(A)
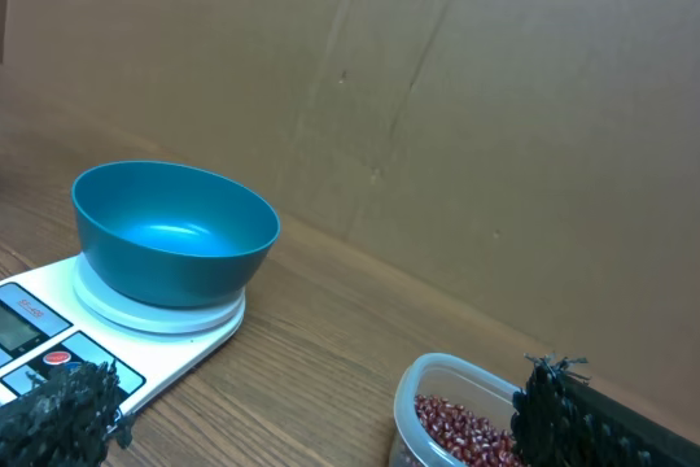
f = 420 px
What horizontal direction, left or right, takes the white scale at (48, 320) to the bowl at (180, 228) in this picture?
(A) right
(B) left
(A) right
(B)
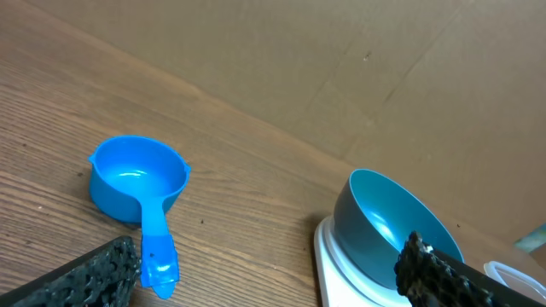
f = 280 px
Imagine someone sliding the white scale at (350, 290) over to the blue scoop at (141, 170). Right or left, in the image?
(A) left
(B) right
(A) left
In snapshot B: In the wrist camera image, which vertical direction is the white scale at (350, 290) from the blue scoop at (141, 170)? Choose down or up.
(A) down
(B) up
(A) down
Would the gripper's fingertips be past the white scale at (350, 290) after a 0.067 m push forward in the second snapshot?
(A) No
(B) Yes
(A) No
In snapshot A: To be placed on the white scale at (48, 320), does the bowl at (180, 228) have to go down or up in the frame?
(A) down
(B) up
(A) down
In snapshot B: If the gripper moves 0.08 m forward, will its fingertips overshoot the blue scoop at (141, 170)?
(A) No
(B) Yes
(A) No
